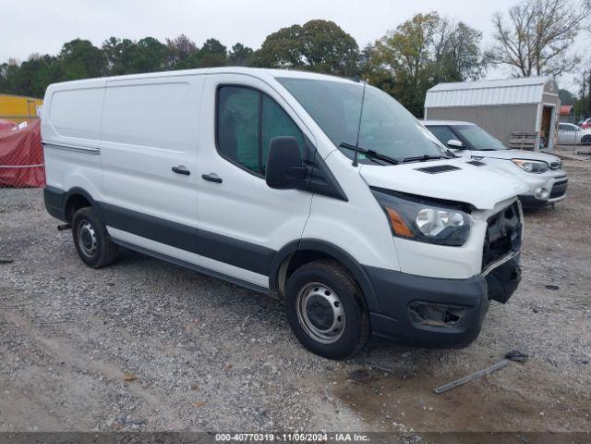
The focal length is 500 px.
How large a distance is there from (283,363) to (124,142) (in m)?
2.87

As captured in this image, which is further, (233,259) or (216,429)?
(233,259)

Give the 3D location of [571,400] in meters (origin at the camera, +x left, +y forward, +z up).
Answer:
(-1.90, 3.43, -1.23)

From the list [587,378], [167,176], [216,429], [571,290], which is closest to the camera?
[216,429]

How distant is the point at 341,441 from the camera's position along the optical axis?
299 cm

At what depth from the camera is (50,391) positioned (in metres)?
3.46

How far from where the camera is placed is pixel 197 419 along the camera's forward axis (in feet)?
10.4

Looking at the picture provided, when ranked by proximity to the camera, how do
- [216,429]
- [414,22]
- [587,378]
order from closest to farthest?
[216,429], [587,378], [414,22]

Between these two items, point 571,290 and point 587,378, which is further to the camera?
point 571,290

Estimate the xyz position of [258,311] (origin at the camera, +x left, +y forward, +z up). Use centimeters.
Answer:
(36, 479, -86)

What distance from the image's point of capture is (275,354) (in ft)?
13.0

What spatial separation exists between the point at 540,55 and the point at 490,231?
159ft

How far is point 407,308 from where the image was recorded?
3.32 meters

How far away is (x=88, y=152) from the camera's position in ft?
18.3

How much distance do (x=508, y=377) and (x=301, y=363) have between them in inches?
60.7

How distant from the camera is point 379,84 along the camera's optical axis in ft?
136

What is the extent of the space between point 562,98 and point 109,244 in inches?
3393

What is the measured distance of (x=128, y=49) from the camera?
5712cm

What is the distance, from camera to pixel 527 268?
247 inches

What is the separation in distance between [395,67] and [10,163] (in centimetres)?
3779

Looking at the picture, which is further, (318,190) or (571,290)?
(571,290)

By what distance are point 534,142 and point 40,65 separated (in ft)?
226

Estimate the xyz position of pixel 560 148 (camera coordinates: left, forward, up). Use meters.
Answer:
(-15.18, 28.53, 4.21)
